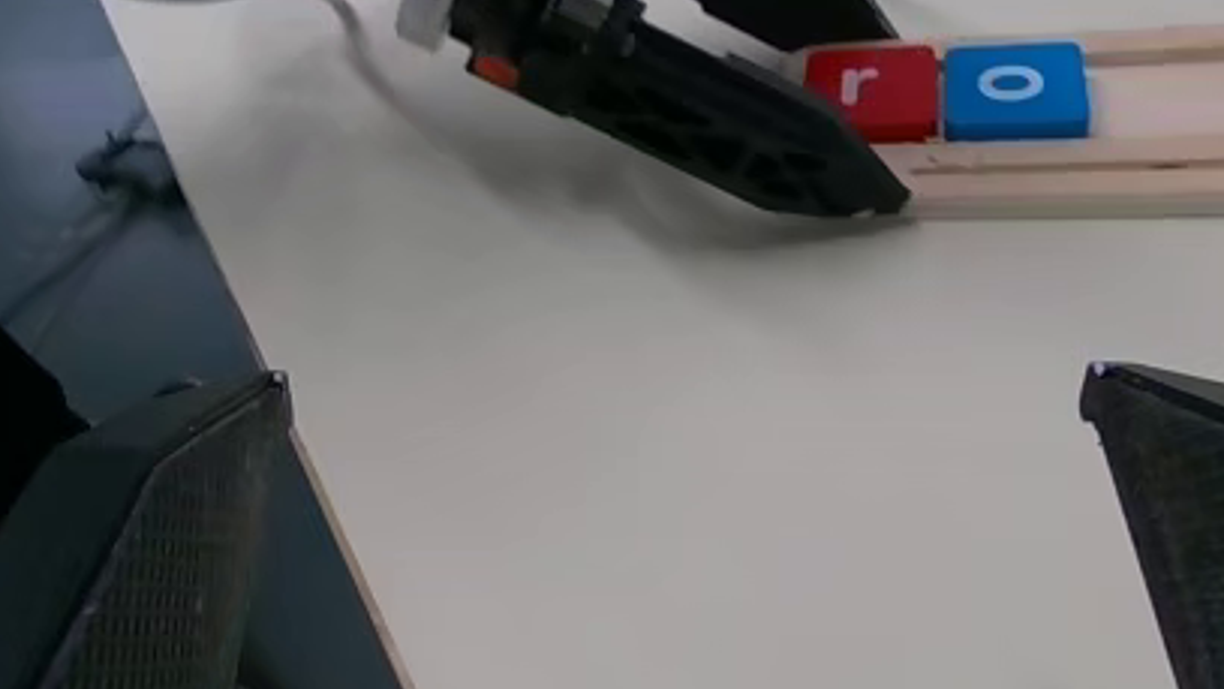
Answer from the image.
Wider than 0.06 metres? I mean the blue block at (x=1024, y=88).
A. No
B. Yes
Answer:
A.
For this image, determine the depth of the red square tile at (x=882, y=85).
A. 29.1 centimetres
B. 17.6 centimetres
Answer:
A.
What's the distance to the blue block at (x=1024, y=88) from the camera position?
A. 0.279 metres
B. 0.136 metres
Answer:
A.
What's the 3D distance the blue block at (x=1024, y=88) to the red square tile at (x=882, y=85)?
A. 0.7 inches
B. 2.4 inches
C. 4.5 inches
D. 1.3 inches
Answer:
D.
